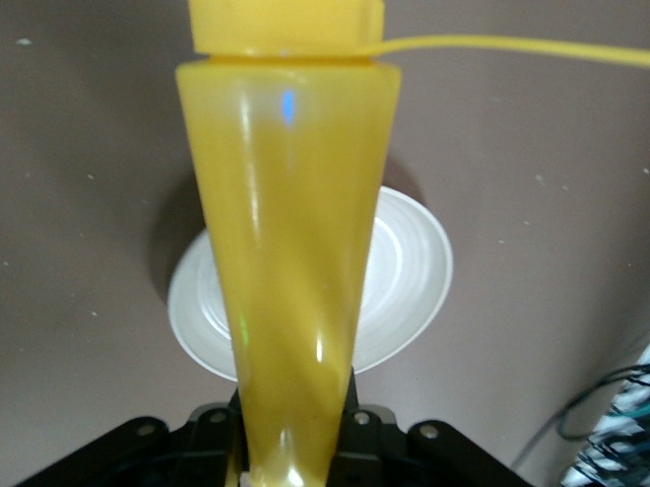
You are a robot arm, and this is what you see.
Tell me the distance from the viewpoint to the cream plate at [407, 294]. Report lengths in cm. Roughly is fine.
32 centimeters

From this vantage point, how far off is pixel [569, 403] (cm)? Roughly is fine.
62 centimeters

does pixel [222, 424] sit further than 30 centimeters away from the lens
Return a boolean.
false

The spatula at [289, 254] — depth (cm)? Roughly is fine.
8 centimeters

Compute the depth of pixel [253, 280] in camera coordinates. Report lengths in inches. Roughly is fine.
3 inches

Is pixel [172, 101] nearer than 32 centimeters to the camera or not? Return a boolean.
true

